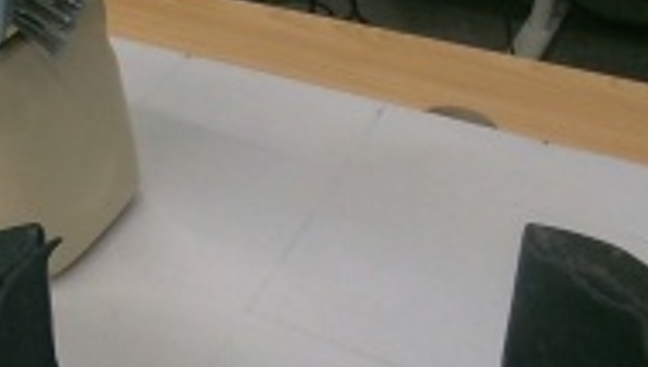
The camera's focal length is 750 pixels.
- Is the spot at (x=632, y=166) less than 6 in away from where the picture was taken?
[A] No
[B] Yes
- A
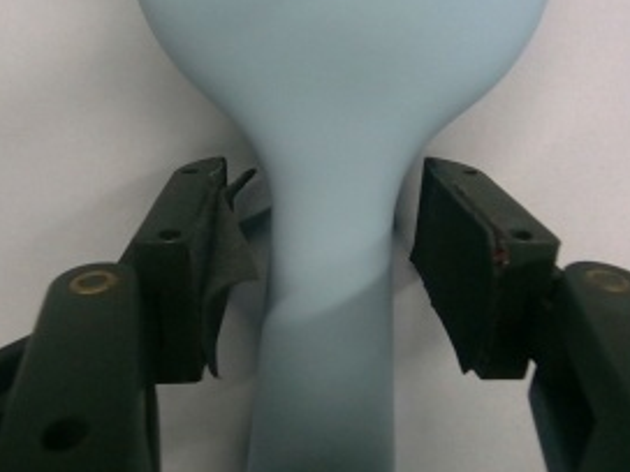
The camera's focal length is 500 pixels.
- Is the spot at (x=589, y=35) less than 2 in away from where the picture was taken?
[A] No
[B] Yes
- A
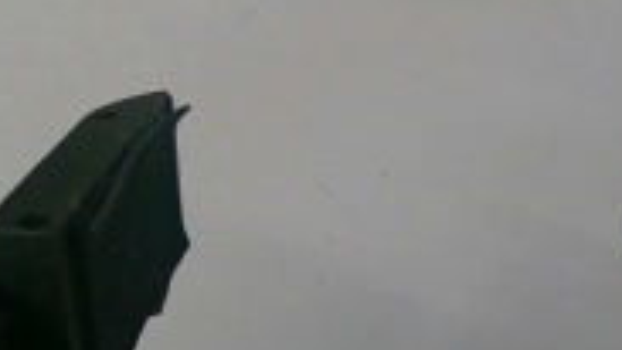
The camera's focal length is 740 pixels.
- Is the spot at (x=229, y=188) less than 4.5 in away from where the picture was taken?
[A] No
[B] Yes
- A
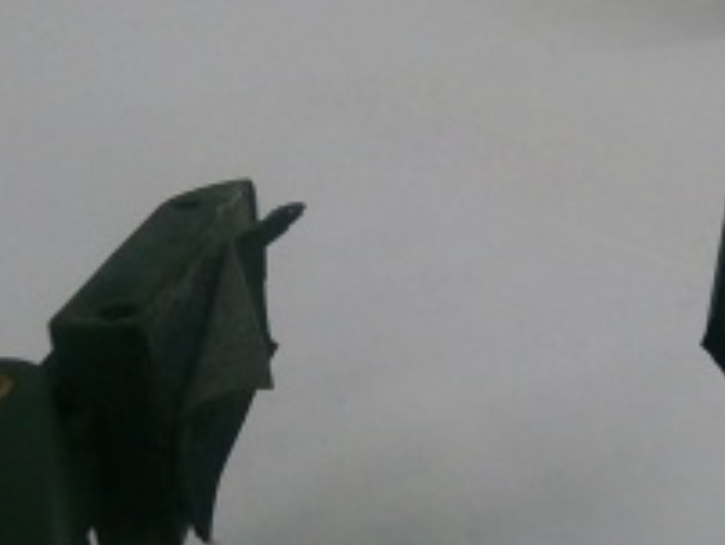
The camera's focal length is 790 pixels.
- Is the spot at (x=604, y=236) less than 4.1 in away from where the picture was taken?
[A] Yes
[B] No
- B
